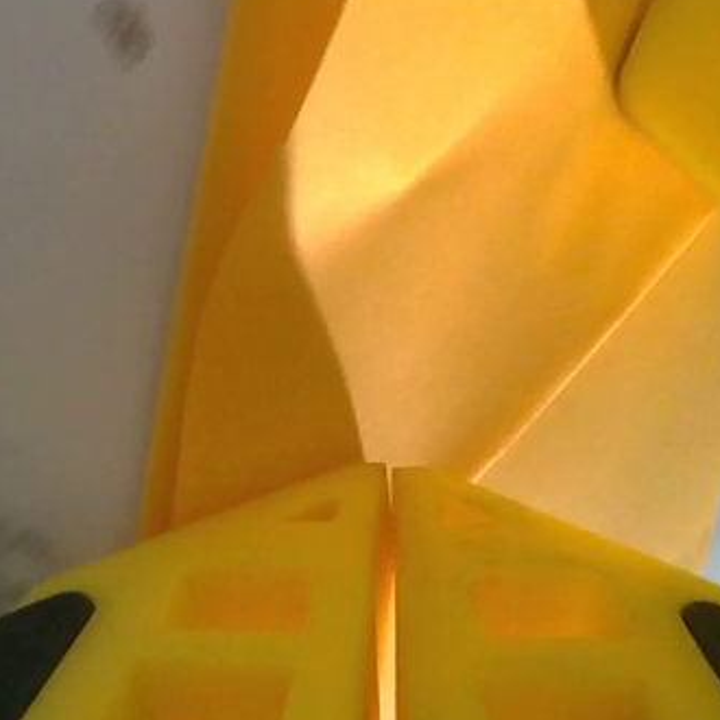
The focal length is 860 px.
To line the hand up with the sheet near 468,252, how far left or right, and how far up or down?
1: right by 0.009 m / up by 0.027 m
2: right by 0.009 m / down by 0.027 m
1
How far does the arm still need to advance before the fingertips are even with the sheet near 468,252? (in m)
0.011 m
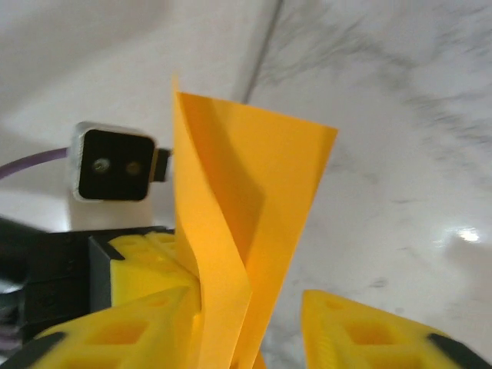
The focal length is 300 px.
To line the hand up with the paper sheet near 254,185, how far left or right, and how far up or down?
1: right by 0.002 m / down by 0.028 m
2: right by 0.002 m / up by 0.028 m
2
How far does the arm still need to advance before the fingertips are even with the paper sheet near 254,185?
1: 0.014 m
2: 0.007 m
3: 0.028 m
3
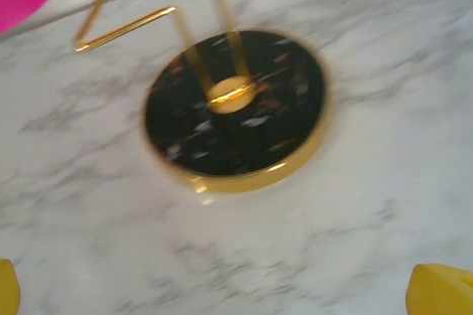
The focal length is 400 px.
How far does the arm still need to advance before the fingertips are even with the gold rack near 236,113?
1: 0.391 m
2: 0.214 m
2
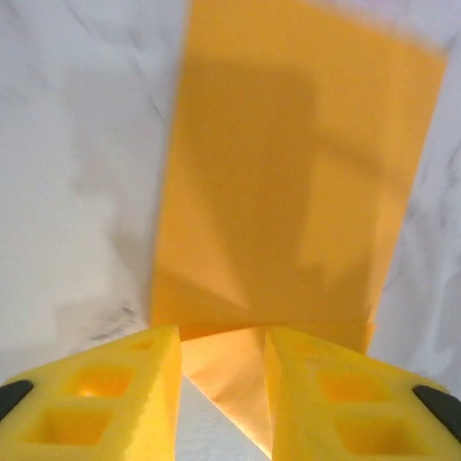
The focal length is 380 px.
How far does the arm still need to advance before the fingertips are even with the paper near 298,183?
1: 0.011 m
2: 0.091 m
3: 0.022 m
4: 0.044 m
4
